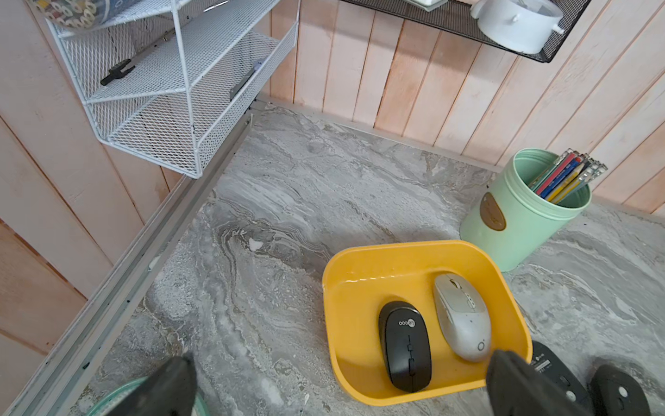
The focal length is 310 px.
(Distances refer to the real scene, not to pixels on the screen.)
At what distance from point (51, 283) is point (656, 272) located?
88.3 cm

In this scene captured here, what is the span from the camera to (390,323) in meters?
0.383

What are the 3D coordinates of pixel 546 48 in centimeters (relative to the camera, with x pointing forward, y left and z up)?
(36.8, -26.6, 18.6)

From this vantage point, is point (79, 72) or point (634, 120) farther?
point (634, 120)

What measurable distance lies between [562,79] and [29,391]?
83.5 cm

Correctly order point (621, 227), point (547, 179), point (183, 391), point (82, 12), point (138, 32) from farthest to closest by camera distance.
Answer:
point (621, 227), point (547, 179), point (138, 32), point (82, 12), point (183, 391)

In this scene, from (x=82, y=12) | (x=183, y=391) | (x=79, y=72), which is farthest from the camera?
(x=79, y=72)

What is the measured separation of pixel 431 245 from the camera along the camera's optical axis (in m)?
0.419

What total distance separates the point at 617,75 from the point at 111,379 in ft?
2.612

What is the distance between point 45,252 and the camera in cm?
34.8

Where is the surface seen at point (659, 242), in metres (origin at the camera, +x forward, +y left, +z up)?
(0.556, -0.602, -0.058)

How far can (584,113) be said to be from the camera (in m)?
0.528

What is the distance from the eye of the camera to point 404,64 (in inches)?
21.47

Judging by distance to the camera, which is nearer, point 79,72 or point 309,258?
point 79,72

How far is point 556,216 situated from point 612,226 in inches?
12.12

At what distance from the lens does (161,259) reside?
43.5 cm

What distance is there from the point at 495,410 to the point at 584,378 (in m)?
0.444

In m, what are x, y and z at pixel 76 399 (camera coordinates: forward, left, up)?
(0.343, 0.265, -0.185)

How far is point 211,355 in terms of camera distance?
1.227 ft

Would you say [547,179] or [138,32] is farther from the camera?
[547,179]

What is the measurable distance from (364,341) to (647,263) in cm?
52.5

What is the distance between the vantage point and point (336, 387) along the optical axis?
1.215 feet

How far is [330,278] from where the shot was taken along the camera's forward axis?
1.326ft
